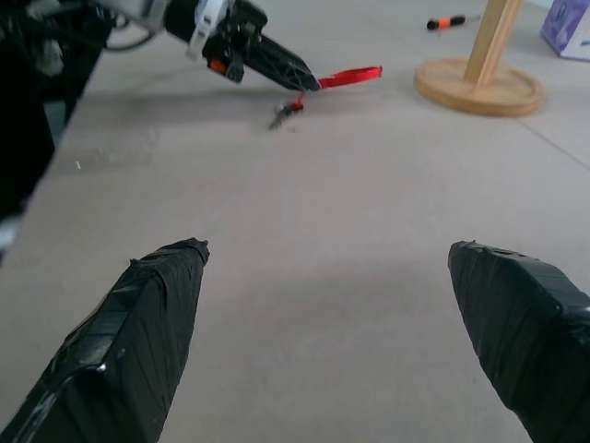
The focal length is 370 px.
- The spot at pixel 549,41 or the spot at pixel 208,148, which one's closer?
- That's the spot at pixel 208,148.
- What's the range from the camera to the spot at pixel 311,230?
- It's about 0.226 m away.
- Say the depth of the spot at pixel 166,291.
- Maybe 0.074 m.
